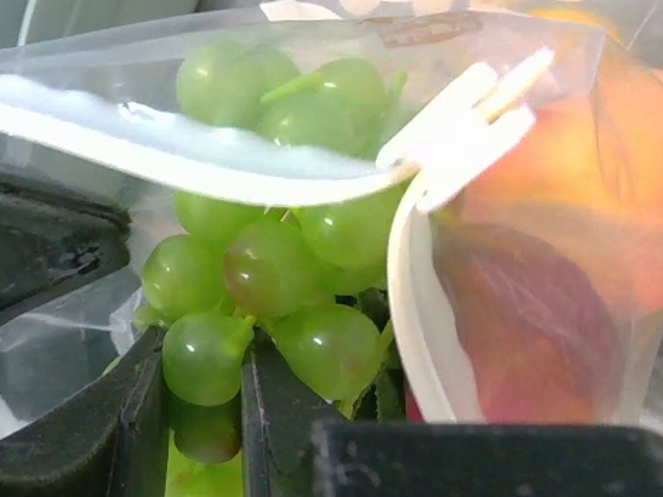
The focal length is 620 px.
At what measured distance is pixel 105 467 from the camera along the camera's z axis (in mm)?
61

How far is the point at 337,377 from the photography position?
126mm

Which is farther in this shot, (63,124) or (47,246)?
(47,246)

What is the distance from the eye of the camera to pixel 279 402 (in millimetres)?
93

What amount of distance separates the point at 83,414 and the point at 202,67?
80 mm

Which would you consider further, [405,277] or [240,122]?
[240,122]

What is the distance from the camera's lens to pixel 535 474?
0.034 m

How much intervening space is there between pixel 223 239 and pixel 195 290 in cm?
1.3

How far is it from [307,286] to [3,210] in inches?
2.43

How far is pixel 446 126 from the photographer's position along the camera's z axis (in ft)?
0.365

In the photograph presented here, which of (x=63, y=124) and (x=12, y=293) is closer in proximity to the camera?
(x=63, y=124)

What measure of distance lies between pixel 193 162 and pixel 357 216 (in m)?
0.037

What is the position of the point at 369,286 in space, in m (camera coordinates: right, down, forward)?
(0.007, 0.008, 0.133)

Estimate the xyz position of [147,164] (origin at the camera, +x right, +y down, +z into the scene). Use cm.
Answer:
(-2.9, -1.3, 9.5)

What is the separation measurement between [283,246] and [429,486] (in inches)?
3.67

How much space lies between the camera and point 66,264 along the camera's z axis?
12.6 centimetres

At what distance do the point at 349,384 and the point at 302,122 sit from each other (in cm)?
5.4

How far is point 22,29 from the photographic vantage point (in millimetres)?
373

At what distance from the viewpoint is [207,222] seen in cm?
12.8

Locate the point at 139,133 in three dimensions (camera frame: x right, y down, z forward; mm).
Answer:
(-31, -19, 97)

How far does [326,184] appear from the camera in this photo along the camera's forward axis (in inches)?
4.18
